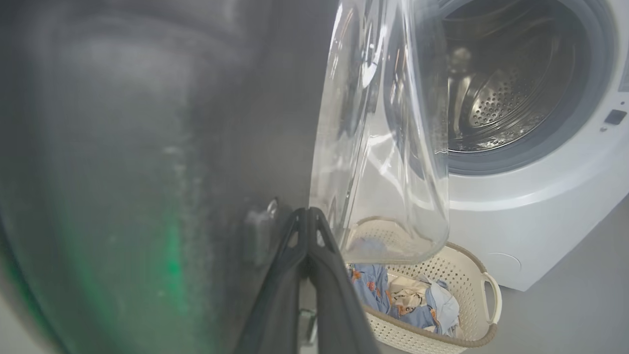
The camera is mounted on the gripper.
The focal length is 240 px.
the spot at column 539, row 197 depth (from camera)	45 centimetres
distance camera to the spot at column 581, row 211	43 centimetres
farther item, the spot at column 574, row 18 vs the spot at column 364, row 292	the spot at column 364, row 292
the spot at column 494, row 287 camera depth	45 centimetres
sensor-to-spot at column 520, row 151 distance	43 centimetres
